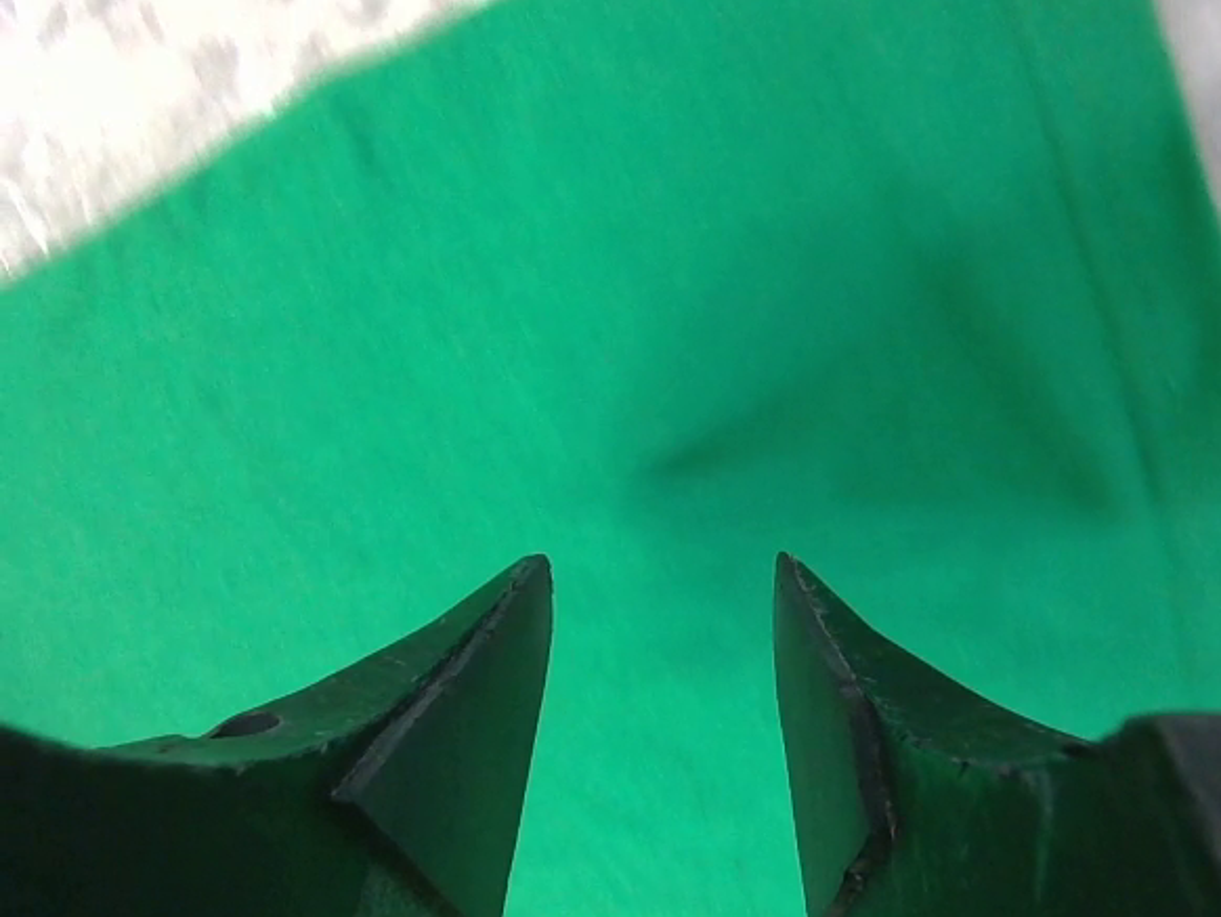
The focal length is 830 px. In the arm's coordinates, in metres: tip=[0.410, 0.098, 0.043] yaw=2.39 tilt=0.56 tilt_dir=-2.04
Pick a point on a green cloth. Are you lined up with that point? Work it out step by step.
Green cloth: at (659, 282)
Spot straight below the gripper: (686, 521)
Error right in the image ≈ -0.005 m
Error up in the image ≈ 0.049 m
Image right, in the arm's axes = (cos(yaw), sin(yaw)) = (cos(2.39), sin(2.39)) = (-0.731, 0.683)
Image up, in the arm's axes = (-sin(yaw), cos(yaw)) = (-0.683, -0.731)
Move = error right × image right + error up × image up = -0.005 × (-0.731, 0.683) + 0.049 × (-0.683, -0.731) = (-0.030, -0.039) m
Target = tip + move = (0.410, 0.098) + (-0.030, -0.039) = (0.380, 0.059) m
Length of the move = √((-0.030)² + (-0.039)²) = 0.049 m
Lined up (within 0.02 m)? 0.049 ≥ 0.02, so no
